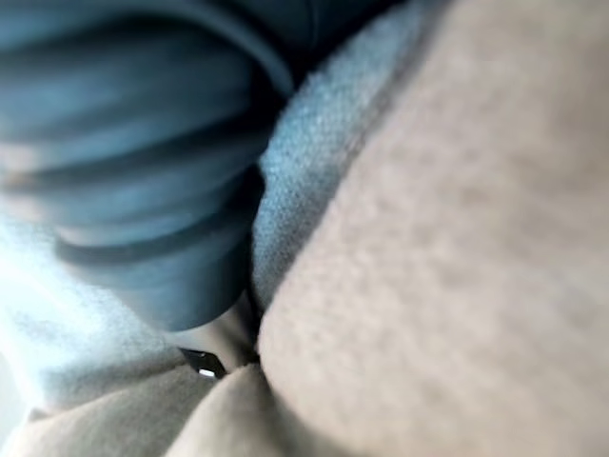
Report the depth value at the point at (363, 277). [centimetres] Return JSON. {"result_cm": 6.4}
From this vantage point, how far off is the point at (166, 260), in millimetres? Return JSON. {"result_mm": 57}
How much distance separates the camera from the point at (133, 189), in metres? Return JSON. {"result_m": 0.071}
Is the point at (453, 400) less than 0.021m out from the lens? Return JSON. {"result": false}
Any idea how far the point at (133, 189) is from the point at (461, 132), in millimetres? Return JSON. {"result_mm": 71}
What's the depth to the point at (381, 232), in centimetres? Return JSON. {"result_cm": 6.2}
